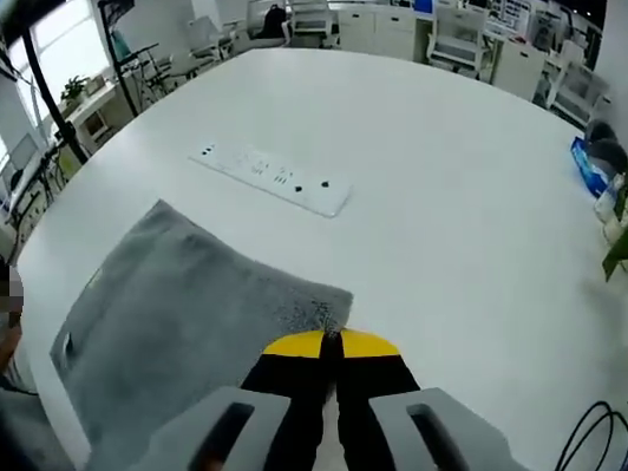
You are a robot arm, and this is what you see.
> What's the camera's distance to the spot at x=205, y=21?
207.0 cm
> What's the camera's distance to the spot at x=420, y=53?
179.4 cm
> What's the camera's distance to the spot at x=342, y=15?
174.2 cm
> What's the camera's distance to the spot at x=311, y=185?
31.1 cm
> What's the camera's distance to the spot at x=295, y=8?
180.2 cm
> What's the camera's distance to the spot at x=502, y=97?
43.3 cm
